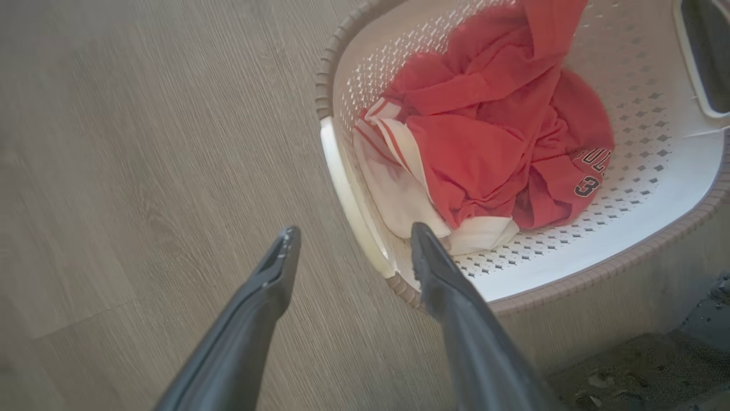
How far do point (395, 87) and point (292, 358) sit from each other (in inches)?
13.77

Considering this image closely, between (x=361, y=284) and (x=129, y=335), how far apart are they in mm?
317

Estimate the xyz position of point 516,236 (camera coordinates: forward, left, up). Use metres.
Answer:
(0.268, -0.150, -0.040)

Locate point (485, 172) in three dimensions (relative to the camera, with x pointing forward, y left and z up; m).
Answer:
(0.255, -0.113, 0.022)

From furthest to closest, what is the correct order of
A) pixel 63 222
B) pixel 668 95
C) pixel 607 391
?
1. pixel 63 222
2. pixel 607 391
3. pixel 668 95

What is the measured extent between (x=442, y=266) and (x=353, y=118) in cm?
18.8

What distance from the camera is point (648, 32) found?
216mm

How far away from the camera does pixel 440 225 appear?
26.6 cm

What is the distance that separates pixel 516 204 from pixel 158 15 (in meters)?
0.47

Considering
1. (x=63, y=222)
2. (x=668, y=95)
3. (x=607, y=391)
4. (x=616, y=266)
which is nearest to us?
(x=616, y=266)

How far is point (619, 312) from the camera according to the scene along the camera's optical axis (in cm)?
35.6

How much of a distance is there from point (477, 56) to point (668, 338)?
42.0 centimetres

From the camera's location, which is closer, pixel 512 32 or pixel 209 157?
pixel 512 32

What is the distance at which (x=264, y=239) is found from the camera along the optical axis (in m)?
0.35

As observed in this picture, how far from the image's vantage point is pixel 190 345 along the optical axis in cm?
35.6

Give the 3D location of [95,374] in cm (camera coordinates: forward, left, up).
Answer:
(36.1, 36.8, -24.7)

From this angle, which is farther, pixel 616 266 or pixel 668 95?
pixel 668 95

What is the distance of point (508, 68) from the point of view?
0.24 m

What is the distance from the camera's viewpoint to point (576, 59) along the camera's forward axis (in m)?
0.28

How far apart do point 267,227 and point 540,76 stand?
33.0cm

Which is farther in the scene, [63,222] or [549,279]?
[63,222]

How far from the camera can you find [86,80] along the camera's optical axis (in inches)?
13.32

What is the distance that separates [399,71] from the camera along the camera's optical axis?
263 mm
